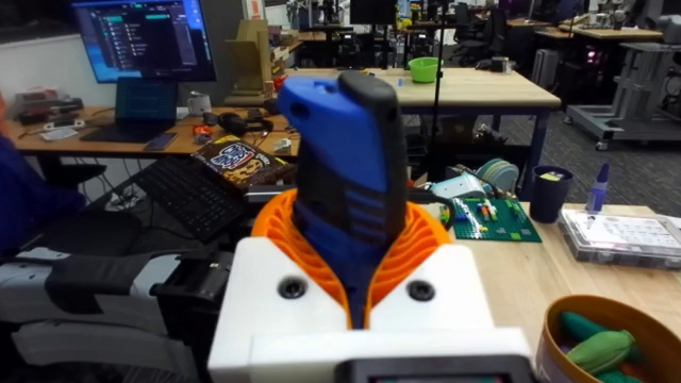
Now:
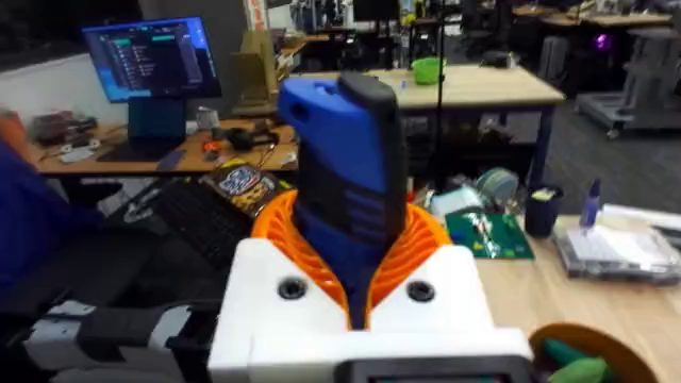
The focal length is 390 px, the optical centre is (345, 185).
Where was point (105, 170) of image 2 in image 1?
[89, 150]
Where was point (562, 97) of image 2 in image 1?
[557, 100]
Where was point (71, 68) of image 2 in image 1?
[59, 48]
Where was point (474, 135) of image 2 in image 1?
[467, 137]
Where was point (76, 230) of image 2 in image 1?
[54, 212]
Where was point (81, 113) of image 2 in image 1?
[66, 94]
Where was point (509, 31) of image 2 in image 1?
[502, 42]
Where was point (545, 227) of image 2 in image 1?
[552, 210]
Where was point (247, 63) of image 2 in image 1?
[242, 50]
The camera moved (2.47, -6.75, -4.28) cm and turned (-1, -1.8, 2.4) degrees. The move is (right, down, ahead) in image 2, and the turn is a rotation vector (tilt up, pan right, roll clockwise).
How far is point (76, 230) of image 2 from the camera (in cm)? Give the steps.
Same point in image 1: (54, 212)
Lens distortion: small
Corrected for the turn = (54, 212) rotated by (1, 1.8, -2.4) degrees = (74, 216)
Shift in y = 216 - 230 = -14 px
Pixels from centre = 216 - 185 = 31 px
Depth = (focal length × move down - pixels from centre × move ahead) / shift = (390 × (-6.75) - 31 × (-4.28)) / (-14) = (-2632.5 - (-132.68)) / (-14) = -2499.82 / (-14) = 178.6 cm
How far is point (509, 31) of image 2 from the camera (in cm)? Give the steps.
Same point in image 1: (502, 42)
Lens distortion: small
Corrected for the turn = (502, 42) rotated by (1, 1.8, -2.4) degrees = (511, 25)
Shift in y = 25 - 31 = -6 px, too small to triangulate
Depth by eye ≈ 559.6 cm
